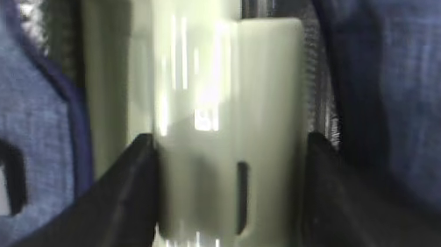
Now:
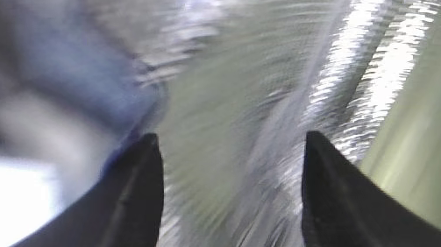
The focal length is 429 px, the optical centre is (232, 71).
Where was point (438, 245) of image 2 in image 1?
on the gripper
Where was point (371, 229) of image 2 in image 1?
on the gripper
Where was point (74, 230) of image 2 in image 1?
on the gripper
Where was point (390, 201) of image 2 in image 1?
on the gripper
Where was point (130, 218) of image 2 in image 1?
on the gripper
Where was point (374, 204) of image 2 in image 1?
on the gripper
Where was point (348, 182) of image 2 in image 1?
on the gripper
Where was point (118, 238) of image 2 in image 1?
on the gripper
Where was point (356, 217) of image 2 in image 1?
on the gripper
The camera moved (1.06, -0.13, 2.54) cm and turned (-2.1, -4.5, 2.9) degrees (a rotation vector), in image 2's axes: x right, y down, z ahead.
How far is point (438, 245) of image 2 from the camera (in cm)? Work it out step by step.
In image 1: it moves with the camera, so can't triangulate
Depth by eye ≈ 6.9 cm
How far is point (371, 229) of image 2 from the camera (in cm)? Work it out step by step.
In image 1: it moves with the camera, so can't triangulate
Depth by eye ≈ 7.3 cm
